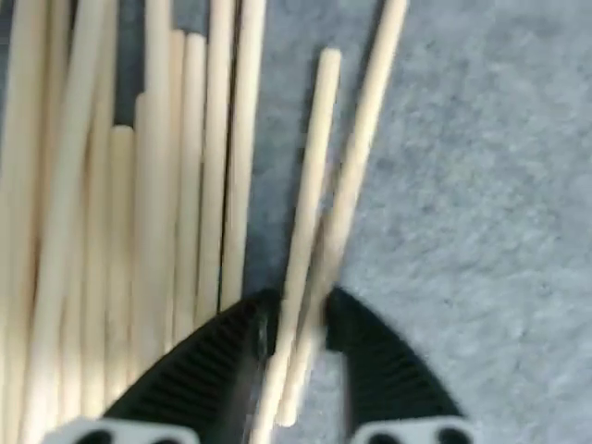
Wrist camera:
Prompt: 72 mm — is point column 361, row 14 closer than that to the camera? True or false?
Response: False.

Prompt: What distance separates point column 165, row 173 from the camera in millimeters? No need to be exact. Tell me briefly.
Response: Close to 108 mm.

Prompt: camera to point column 49, row 66 distance pls
(in millimeters) No need to be exact. Tell me briefly.
Response: 104 mm from the camera.

Prompt: What depth does the camera see point column 118, row 261 at in millimeters? No need to be exact. Tell me briefly.
Response: Depth: 111 mm.

Prompt: Check whether the distance from the camera to point column 400, row 85 is below 200 mm. True or false?
Response: True.

Prompt: Tell me the distance between the camera and point column 273, row 371. (in millimeters) No need to be exact. Tell me briefly.
Response: Roughly 121 mm from the viewpoint.

Prompt: What's the z-distance of point column 310, row 410 from the camera in millimeters? No need to be exact. Tell me briefly.
Response: Roughly 126 mm.

